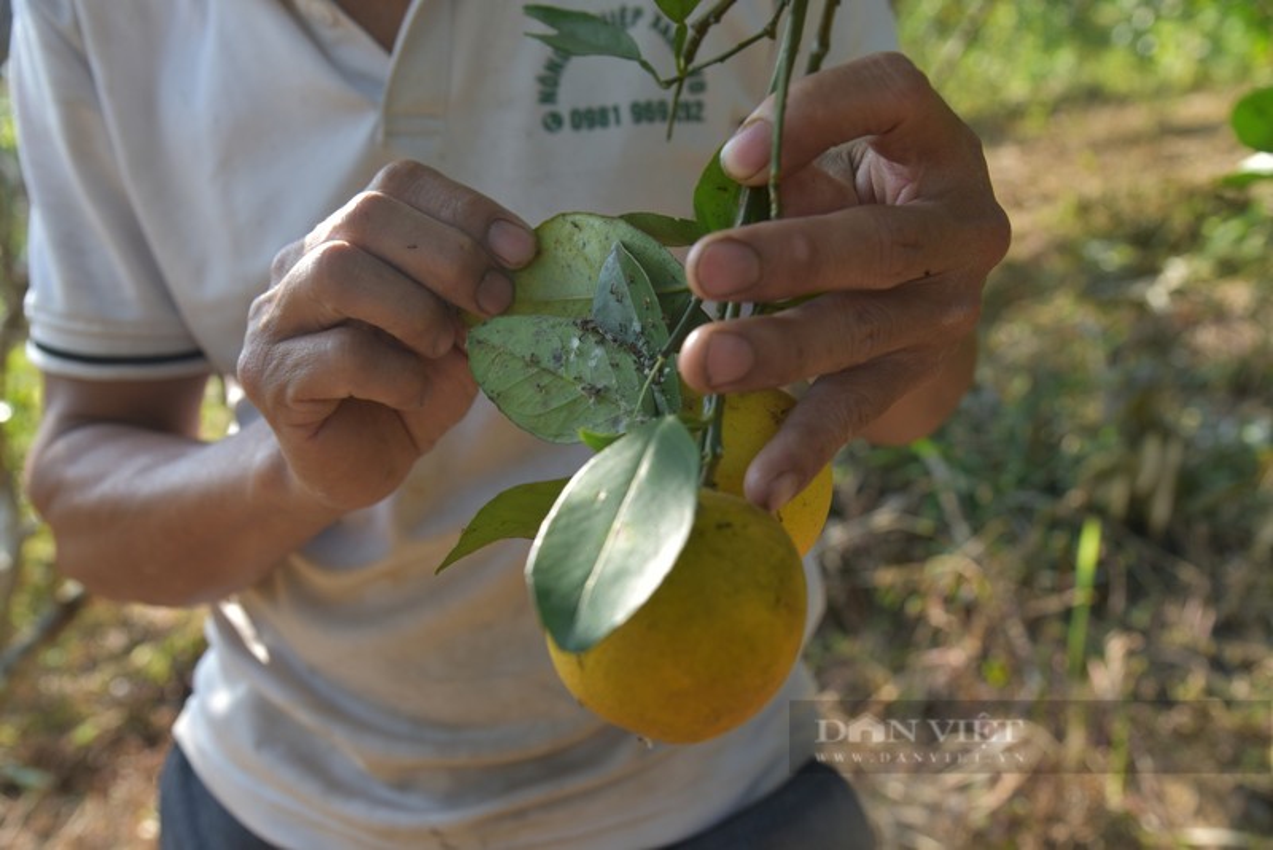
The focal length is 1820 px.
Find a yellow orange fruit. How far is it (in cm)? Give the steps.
Position in the image: (700, 634)
Edge pixels: (618, 723), (786, 535)
Size in pixels = √((786 - 618)² + (723 - 535)²) = 252 px
Physical size ≈ 7.0 cm
Distance from the camera = focal length × physical size / size in pixels = 1820 × 7.0 / 252 = 50.6 cm
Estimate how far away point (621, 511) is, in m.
0.49
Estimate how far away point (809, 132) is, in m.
0.55
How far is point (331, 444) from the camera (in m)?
0.66
